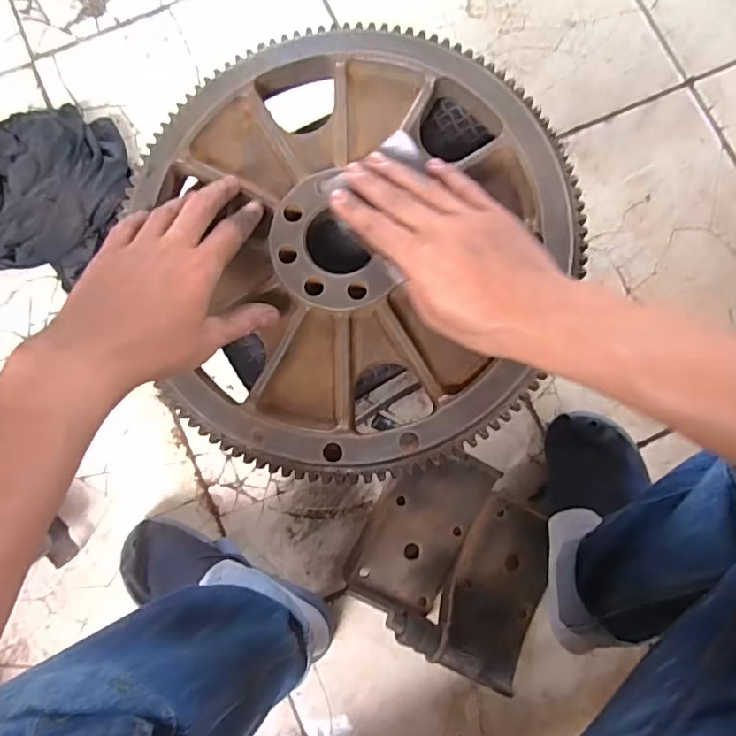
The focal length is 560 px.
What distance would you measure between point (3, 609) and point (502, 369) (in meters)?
0.285

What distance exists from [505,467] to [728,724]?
1.201 ft

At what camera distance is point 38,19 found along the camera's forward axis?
0.764 metres

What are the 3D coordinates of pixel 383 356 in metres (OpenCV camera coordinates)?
(0.011, -0.008, 0.381)

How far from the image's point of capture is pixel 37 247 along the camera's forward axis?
68.4 cm

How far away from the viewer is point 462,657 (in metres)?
0.597

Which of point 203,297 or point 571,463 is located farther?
point 571,463

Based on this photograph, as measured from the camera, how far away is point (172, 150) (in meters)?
0.391

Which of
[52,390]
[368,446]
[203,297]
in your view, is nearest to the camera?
[52,390]

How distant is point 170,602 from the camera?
0.428 m

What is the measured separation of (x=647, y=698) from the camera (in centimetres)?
36.8

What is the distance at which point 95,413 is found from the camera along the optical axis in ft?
0.891

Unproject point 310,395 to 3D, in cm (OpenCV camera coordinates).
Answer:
(-4.0, 1.9, 38.0)

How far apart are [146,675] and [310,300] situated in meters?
0.243

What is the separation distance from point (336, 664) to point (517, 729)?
218 millimetres

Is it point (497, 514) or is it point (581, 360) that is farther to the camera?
point (497, 514)

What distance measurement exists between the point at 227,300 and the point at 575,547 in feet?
1.318

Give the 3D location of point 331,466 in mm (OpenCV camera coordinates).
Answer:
(-24, 64, 361)

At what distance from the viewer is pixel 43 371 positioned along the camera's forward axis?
0.854 ft

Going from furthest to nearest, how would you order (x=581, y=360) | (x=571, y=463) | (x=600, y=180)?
1. (x=600, y=180)
2. (x=571, y=463)
3. (x=581, y=360)

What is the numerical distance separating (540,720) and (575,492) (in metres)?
0.261

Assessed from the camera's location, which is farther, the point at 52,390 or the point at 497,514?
the point at 497,514

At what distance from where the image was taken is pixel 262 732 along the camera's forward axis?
620 millimetres
